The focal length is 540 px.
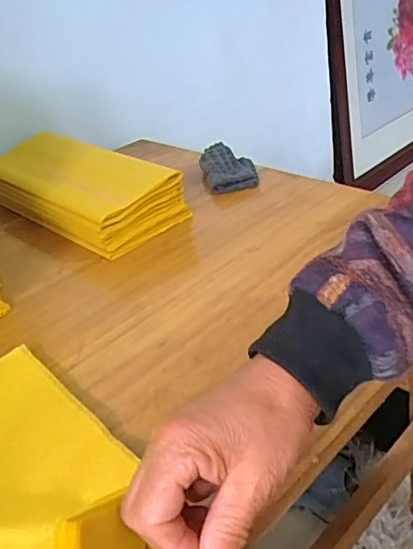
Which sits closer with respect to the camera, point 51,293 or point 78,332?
point 78,332

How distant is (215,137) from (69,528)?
1.13 m

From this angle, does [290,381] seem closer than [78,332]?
Yes

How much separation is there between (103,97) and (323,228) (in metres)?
0.57

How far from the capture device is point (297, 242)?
1.891 feet

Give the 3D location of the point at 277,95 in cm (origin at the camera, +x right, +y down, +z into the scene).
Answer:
(17.5, -44.4, 130.0)

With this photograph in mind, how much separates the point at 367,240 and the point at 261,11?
0.94 m

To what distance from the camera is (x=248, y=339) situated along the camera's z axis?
46.5 cm

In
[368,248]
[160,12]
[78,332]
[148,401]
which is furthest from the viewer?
[160,12]

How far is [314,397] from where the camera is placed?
29.5 centimetres

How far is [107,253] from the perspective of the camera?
0.61 meters

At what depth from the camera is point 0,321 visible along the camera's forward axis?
543mm

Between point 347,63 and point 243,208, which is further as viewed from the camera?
point 347,63

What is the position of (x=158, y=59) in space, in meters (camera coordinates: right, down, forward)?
(-0.089, -0.392, 0.965)

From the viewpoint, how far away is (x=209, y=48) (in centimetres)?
104.1

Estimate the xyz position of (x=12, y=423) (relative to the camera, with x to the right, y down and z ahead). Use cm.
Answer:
(-13.7, 10.5, 40.4)

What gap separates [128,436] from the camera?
39.8 centimetres

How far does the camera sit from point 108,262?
60.3 centimetres

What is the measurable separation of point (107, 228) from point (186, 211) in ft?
0.38

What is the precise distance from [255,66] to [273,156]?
28.1cm

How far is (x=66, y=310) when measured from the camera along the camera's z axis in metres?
0.54

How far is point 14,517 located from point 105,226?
12.15 inches

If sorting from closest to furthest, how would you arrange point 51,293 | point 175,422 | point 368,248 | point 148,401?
point 175,422
point 368,248
point 148,401
point 51,293
